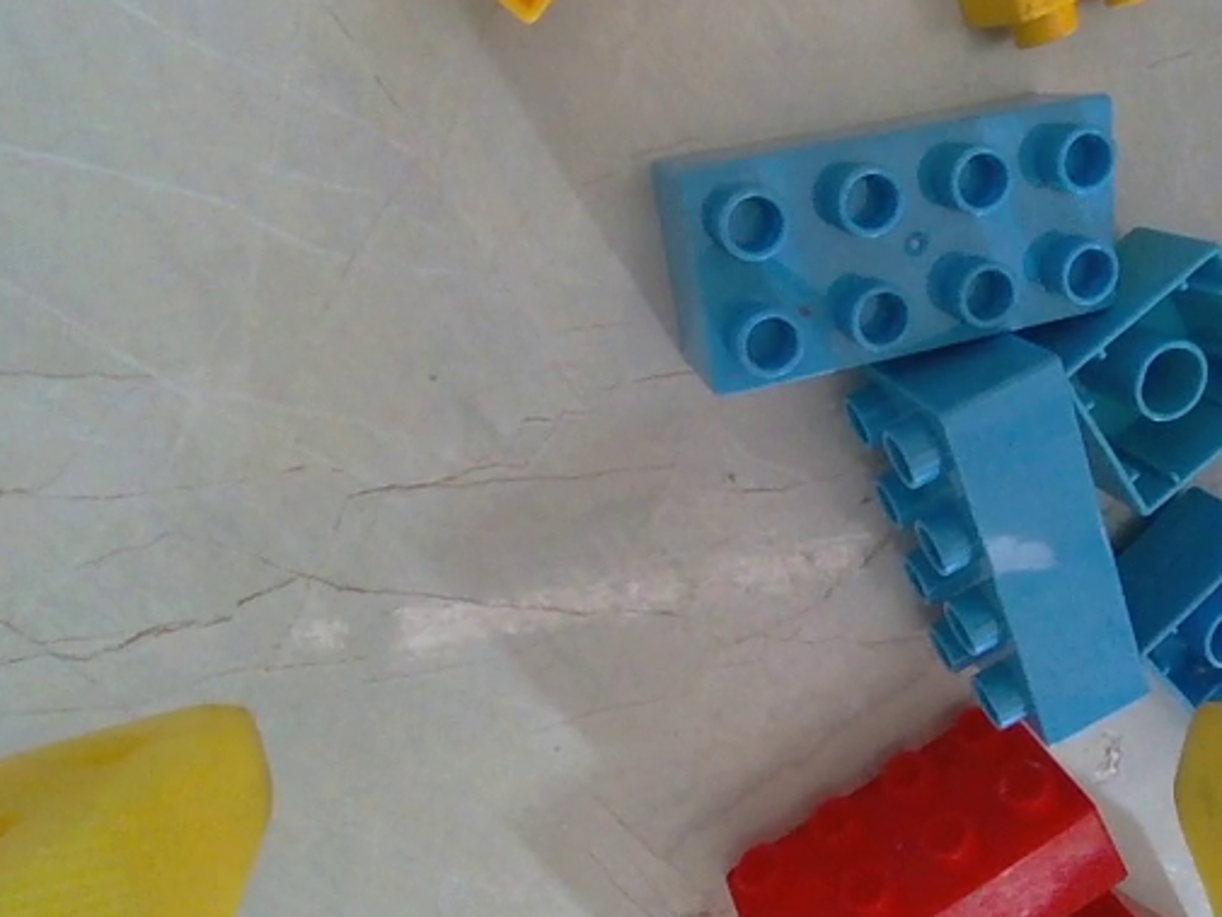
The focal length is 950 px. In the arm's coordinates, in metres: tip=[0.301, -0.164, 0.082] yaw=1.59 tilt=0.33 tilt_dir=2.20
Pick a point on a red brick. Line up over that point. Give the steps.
Red brick: pixel (935, 864)
Spot straight below the gripper: (609, 512)
Offset right in the picture ≈ 0.050 m
Offset up in the picture ≈ -0.061 m
Picture right, in the arm's axes = (cos(yaw), sin(yaw)) = (cos(1.59), sin(1.59)) = (-0.019, 1.000)
Picture up, in the arm's axes = (-sin(yaw), cos(yaw)) = (-1.000, -0.019)
Move = offset right · picture right + offset up · picture up = 0.050 · (-0.019, 1.000) + (-0.061) · (-1.000, -0.019) = (0.060, 0.051) m
New position = tip + move = (0.301, -0.164) + (0.060, 0.051) = (0.361, -0.113) m
Distance to move = √(0.060² + 0.051²) = 0.079 m
Lined up before moving (within 0.02 m)? 0.079 ≥ 0.02, so no
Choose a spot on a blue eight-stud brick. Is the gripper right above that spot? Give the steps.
Blue eight-stud brick: pixel (898, 274)
Spot straight below the gripper: (609, 512)
Offset right in the picture ≈ 0.039 m
Offset up in the picture ≈ 0.039 m
Picture right, in the arm's axes = (cos(yaw), sin(yaw)) = (cos(1.59), sin(1.59)) = (-0.019, 1.000)
Picture up, in the arm's axes = (-sin(yaw), cos(yaw)) = (-1.000, -0.019)
Move = offset right · picture right + offset up · picture up = 0.039 · (-0.019, 1.000) + 0.039 · (-1.000, -0.019) = (-0.040, 0.038) m
New position = tip + move = (0.301, -0.164) + (-0.040, 0.038) = (0.261, -0.126) m
Distance to move = √((-0.040)² + 0.038²) = 0.055 m
Lined up (within 0.02 m)? 0.055 ≥ 0.02, so no
